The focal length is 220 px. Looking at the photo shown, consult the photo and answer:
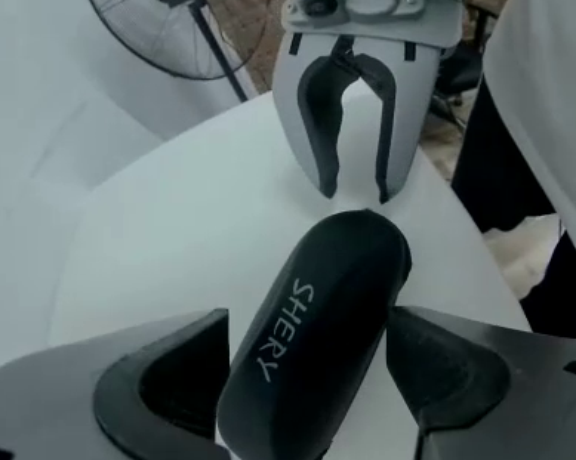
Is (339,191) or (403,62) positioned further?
(339,191)

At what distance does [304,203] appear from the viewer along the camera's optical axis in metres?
0.205

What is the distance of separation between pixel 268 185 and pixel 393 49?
0.558ft

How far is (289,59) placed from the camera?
11.5cm

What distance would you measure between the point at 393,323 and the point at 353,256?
4.0 centimetres

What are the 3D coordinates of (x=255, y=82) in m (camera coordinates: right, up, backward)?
(-0.253, 1.059, -1.401)

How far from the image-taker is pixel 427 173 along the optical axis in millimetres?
169

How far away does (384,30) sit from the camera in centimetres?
8.3

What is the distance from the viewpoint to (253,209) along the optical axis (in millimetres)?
225

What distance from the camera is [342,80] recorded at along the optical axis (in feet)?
0.431

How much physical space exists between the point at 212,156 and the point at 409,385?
1.051ft

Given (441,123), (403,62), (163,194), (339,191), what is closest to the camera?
(403,62)

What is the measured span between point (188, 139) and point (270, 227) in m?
0.260

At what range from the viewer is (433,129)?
989 mm

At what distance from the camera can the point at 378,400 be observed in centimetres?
11.8

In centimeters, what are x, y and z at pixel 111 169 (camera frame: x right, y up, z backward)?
(-46.3, 14.5, -49.5)

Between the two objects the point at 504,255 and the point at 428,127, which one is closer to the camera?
the point at 504,255

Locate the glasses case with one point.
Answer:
(313, 333)
